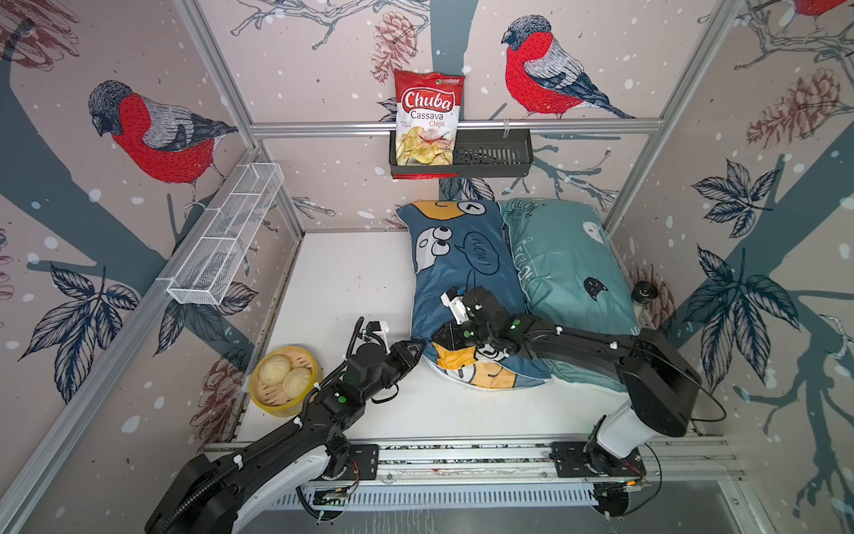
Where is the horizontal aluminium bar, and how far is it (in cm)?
(255, 124), 94.3 cm
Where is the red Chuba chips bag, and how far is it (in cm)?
(429, 104), 84.4 cm
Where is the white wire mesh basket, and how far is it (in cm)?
(228, 227), 81.3 cm
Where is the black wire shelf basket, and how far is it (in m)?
(479, 153), 1.084 m
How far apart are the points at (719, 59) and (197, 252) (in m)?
1.310
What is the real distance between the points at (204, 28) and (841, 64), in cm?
124.0
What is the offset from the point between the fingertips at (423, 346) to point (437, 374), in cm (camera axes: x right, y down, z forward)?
3.3, 7.7, 2.2
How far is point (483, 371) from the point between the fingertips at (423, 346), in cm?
18.3
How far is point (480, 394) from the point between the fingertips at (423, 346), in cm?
20.4
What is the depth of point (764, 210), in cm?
65.7
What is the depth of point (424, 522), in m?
0.677
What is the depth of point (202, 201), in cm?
79.3
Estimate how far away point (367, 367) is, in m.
0.610
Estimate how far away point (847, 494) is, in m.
0.542
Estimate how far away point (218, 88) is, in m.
0.841
